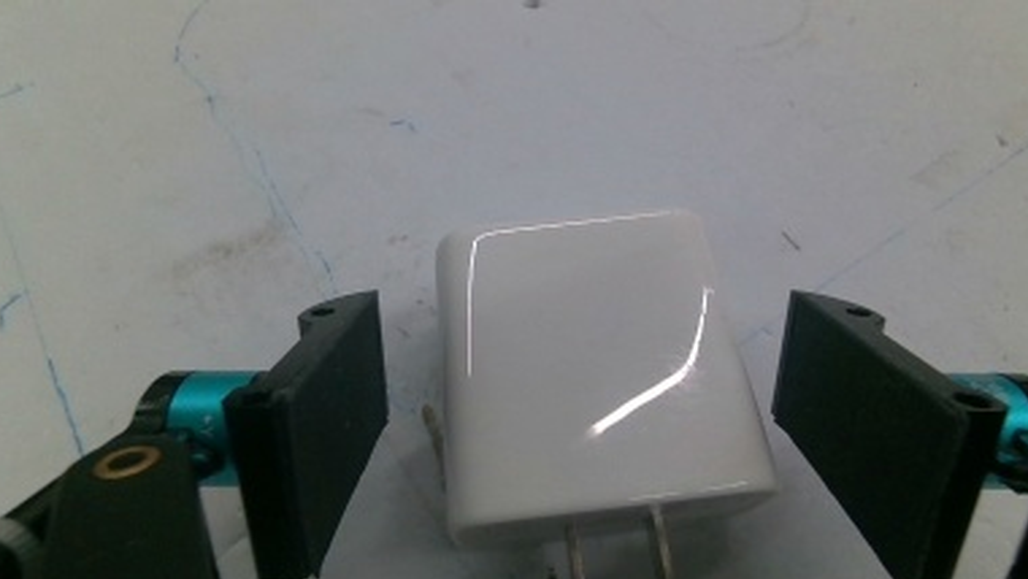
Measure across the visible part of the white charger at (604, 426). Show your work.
True span ≈ 4.8 cm
Edge pixels: (445, 440), (755, 413)
Span in pixels = √((755 - 445)² + (440 - 413)²) = 311 px
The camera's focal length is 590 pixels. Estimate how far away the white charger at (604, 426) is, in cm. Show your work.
Distance = focal length · true span / span in pixels = 590 · 4.8 / 311 = 9.1 cm
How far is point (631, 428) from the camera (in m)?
0.089
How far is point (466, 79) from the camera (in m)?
0.155
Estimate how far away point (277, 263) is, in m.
0.129
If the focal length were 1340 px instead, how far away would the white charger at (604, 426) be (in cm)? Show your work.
Distance = focal length · true span / span in pixels = 1340 · 4.8 / 311 = 20.7 cm
